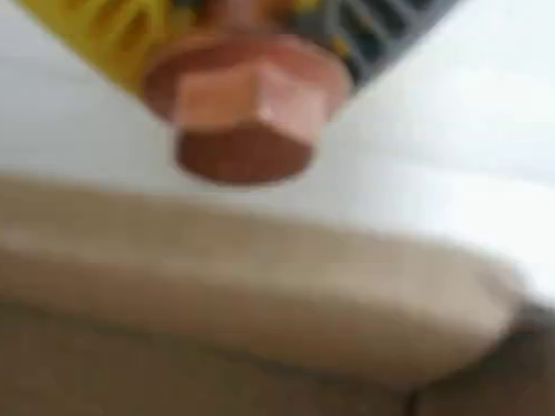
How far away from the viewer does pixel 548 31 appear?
12.8 centimetres

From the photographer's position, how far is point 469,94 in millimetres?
129

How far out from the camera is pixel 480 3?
128mm

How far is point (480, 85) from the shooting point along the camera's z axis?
129 mm

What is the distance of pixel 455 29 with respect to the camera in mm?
128

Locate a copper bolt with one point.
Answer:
(243,108)
